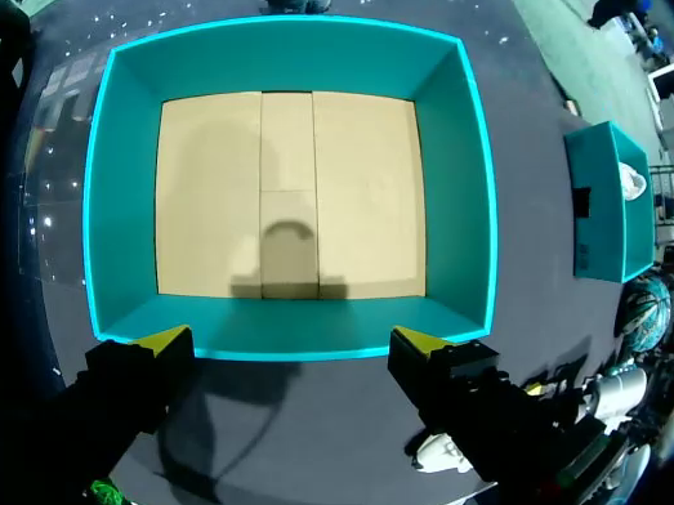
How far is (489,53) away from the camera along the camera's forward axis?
351 millimetres

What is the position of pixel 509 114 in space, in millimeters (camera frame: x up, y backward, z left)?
(233, -366, -315)

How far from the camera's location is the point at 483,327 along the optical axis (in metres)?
0.225

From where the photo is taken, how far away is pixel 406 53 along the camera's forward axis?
0.753 feet

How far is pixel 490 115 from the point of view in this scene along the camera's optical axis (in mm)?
359

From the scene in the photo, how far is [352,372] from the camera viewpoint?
355 millimetres

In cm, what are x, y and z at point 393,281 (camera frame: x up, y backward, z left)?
(-3.8, -34.8, -7.4)

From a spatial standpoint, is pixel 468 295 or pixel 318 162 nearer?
pixel 468 295

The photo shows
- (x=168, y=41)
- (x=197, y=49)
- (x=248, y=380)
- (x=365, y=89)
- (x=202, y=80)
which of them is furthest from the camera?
(x=248, y=380)

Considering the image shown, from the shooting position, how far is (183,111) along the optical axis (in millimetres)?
285

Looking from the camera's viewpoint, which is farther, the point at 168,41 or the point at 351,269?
the point at 351,269

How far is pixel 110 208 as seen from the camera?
7.74 inches

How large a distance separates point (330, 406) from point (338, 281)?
19.1 centimetres

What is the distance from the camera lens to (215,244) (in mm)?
310

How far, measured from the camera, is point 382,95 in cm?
32.3

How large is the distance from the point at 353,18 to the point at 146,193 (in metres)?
0.308

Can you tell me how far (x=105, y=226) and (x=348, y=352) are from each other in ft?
0.822

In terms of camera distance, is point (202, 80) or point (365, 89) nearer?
point (202, 80)

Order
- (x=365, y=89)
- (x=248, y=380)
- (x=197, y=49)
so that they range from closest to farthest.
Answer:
1. (x=197, y=49)
2. (x=365, y=89)
3. (x=248, y=380)

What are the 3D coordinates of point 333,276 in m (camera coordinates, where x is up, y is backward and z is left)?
(-0.029, -0.335, 0.005)

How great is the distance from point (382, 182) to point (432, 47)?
18.0 cm

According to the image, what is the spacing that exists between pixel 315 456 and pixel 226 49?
0.576 m

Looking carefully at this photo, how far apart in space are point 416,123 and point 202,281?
1.160 ft
